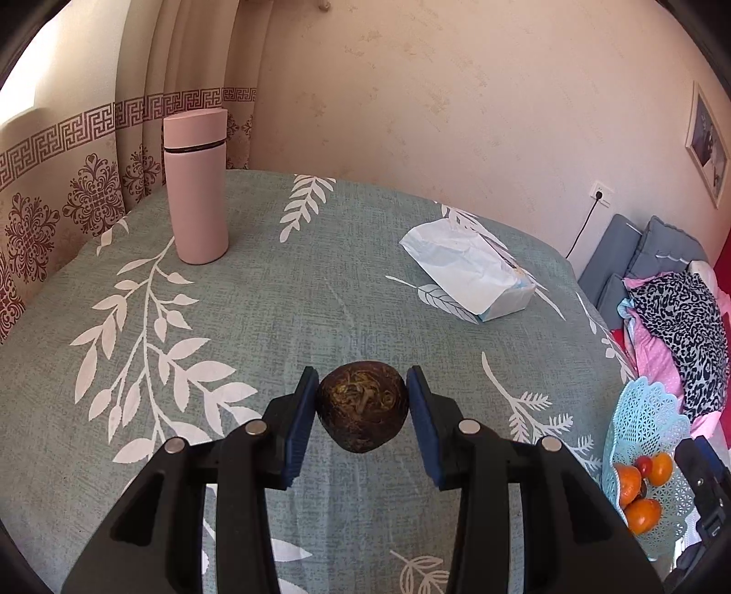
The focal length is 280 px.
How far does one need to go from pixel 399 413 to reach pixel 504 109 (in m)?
1.10

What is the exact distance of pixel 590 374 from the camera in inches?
10.32

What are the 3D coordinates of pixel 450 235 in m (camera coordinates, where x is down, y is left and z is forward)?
(-0.072, -0.096, 0.288)

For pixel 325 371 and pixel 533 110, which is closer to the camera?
pixel 325 371

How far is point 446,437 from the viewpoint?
0.07m

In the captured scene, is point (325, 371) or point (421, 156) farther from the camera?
point (421, 156)

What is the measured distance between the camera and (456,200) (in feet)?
3.29

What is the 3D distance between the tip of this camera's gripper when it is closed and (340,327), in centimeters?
11.5

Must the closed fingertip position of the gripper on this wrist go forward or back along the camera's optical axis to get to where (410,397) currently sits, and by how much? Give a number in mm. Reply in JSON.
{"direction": "back", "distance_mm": 22}

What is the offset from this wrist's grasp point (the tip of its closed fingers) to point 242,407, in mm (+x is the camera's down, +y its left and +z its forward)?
(39, 82, 43)

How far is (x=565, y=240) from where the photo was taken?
109.3 cm

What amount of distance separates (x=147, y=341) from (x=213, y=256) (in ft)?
0.41

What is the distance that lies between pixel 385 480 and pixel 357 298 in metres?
0.17

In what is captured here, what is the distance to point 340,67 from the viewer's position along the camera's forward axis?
68.3 centimetres

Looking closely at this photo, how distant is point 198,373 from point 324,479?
4.66 inches

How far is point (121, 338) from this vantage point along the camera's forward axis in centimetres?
17.4

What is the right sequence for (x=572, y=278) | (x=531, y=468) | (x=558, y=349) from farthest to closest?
(x=572, y=278)
(x=558, y=349)
(x=531, y=468)

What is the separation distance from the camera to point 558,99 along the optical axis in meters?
0.67

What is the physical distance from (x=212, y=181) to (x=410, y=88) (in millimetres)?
840

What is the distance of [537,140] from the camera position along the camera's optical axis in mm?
807

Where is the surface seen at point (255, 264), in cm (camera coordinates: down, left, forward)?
(-4.0, 11.3, 28.4)

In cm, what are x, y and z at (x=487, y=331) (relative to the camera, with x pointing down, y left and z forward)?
(3.1, -13.3, 27.7)

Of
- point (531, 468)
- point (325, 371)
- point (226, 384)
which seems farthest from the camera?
point (325, 371)

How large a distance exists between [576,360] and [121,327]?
496mm

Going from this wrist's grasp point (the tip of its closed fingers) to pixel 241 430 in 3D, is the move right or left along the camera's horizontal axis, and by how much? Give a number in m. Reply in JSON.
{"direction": "left", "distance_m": 0.035}

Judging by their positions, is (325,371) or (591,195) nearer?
(325,371)

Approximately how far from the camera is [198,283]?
0.800 ft
